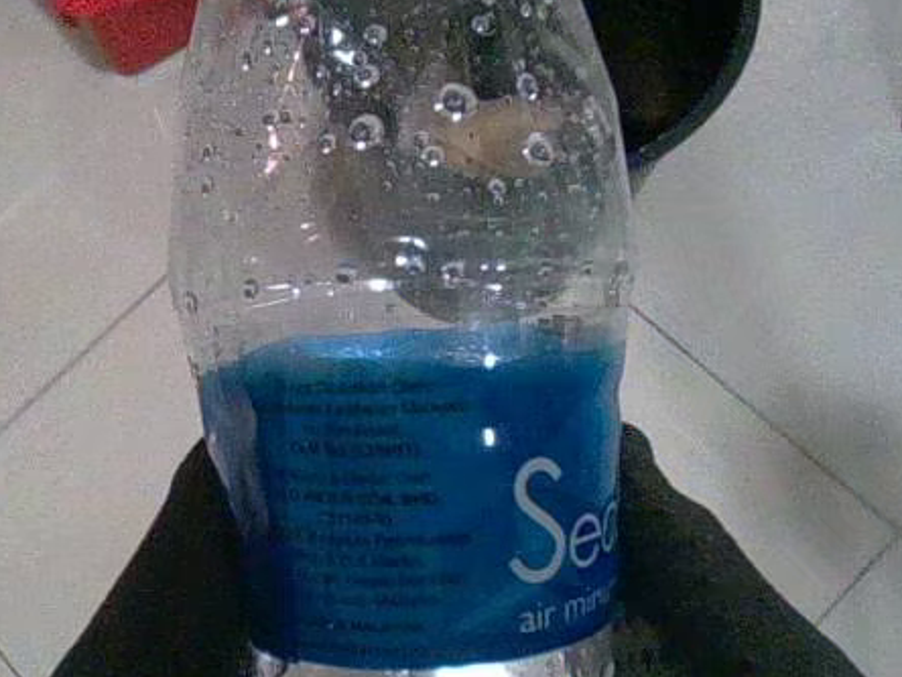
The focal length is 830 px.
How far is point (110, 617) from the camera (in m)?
0.07
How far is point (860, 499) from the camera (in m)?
0.60
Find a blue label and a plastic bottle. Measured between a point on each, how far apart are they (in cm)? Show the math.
Blue label: pixel (421, 476), depth ≈ 6.8 cm
Plastic bottle: pixel (403, 202), depth ≈ 7.6 cm
Offset across the image ≈ 2.5 cm
Depth offset = 7.6 - 6.8 = 0.8 cm
Straight-line distance = √(offset across the image² + depth offset²) = √(2.5² + 0.8²) = 2.6 cm
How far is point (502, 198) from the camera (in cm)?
7.1
